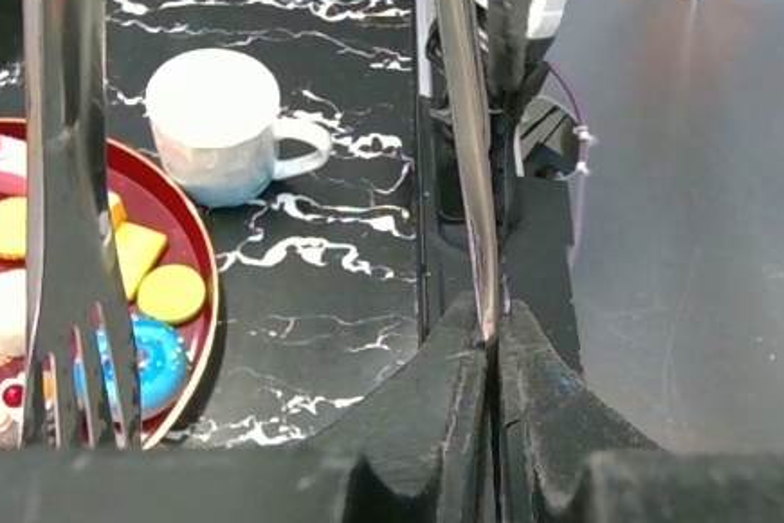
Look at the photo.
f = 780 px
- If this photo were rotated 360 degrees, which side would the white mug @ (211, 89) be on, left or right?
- left
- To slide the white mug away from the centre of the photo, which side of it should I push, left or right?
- right
